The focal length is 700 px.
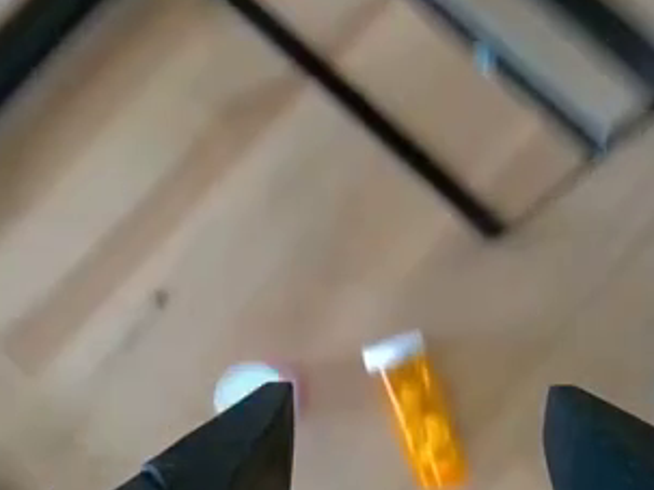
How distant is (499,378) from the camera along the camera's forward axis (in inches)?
11.84

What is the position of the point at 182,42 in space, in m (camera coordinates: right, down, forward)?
(-0.065, -0.092, 0.330)

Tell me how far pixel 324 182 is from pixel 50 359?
0.478 feet

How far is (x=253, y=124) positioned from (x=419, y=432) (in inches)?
6.11

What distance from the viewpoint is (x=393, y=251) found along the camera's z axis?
0.31 meters

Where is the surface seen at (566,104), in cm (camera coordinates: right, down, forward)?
(10.8, -6.3, 31.2)

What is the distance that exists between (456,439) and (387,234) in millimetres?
94

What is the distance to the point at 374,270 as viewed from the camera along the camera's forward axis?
310 mm

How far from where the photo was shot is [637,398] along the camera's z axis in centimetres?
29.5

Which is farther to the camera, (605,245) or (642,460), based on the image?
(605,245)

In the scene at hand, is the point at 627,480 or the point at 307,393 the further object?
the point at 307,393

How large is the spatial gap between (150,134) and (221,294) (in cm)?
7.9

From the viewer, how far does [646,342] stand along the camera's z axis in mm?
298

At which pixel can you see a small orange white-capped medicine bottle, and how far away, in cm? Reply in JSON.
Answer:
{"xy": [417, 415], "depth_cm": 29.0}

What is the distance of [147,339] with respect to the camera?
31.4 cm

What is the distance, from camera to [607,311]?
0.987 feet

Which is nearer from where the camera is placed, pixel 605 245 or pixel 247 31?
pixel 605 245

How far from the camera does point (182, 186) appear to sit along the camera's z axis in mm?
321
